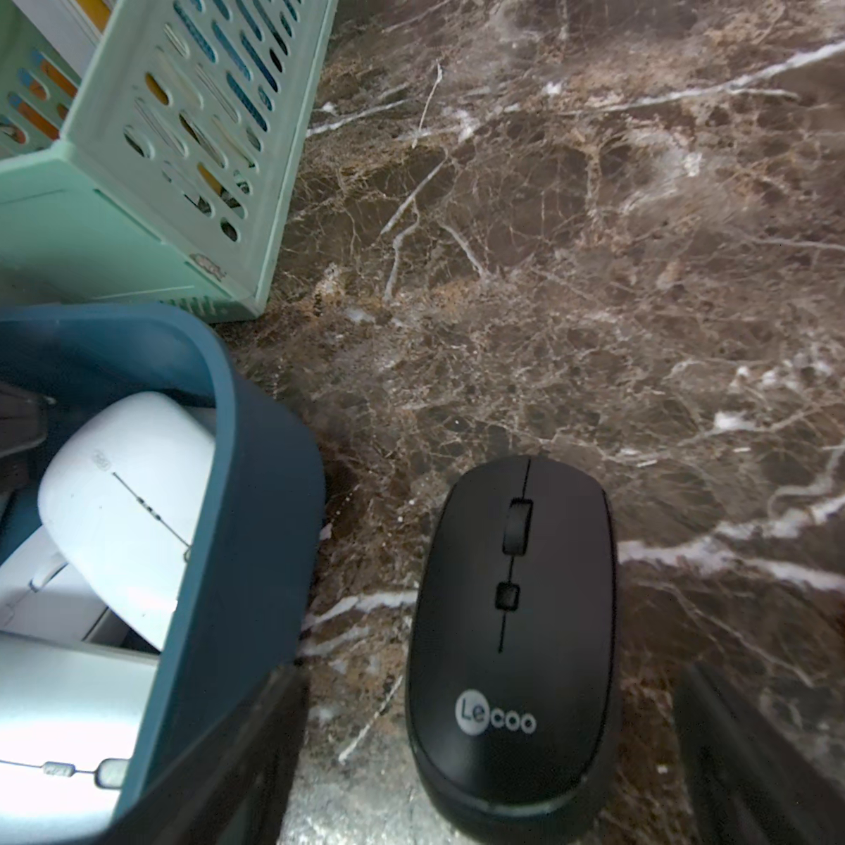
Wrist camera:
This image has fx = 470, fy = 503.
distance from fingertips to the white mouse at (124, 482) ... 140 mm
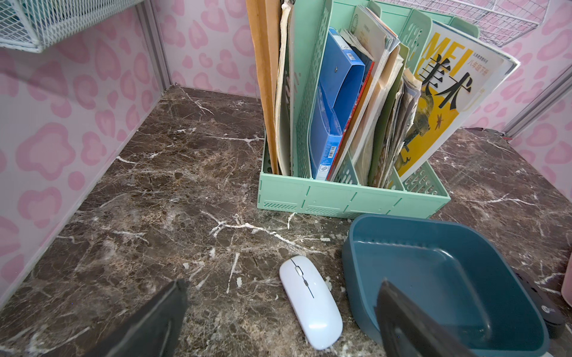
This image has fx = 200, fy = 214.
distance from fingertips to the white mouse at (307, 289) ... 209 mm
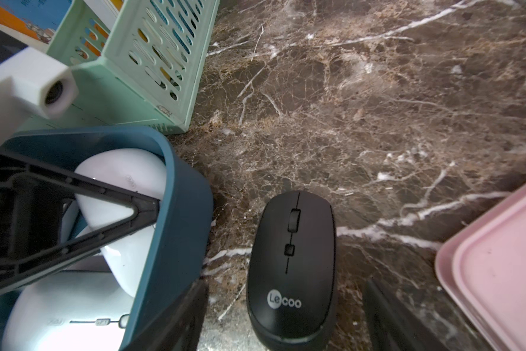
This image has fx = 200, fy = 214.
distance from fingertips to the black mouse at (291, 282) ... 25 mm
